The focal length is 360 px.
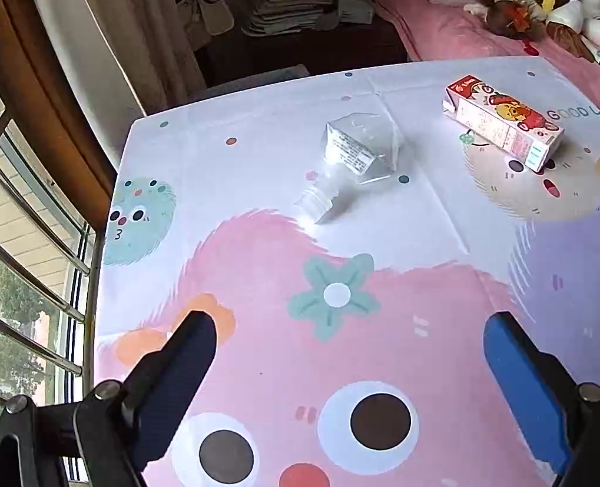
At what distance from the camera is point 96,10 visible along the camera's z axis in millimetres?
443

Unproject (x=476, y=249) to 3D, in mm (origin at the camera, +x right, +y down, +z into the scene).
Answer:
(149, 6, 282)

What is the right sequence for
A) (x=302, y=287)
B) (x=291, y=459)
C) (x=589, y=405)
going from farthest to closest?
(x=302, y=287) > (x=291, y=459) > (x=589, y=405)

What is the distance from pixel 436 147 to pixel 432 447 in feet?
0.949

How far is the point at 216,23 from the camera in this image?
823mm

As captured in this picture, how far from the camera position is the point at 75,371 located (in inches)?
23.03

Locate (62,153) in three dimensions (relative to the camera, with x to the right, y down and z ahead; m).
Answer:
(-0.493, -0.171, 0.610)

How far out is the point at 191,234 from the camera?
0.334 metres

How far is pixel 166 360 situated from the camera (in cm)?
9.0

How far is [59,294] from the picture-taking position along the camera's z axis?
0.657m

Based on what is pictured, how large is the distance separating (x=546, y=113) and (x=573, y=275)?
9.60 inches

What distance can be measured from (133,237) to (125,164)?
0.121m

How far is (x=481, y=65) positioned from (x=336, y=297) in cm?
41.5

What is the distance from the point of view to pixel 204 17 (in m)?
0.803

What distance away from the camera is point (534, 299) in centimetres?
24.7

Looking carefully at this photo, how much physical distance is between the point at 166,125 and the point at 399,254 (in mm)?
341

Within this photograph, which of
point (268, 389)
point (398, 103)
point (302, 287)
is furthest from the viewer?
point (398, 103)

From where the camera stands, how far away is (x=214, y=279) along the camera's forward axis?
0.303 m

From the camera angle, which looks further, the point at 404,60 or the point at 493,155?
the point at 404,60

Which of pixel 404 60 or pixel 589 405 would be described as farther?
pixel 404 60

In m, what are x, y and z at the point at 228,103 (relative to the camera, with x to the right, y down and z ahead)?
(-0.097, -0.181, 0.445)

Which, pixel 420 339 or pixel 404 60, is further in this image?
pixel 404 60

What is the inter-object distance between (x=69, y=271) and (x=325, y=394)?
71.5cm
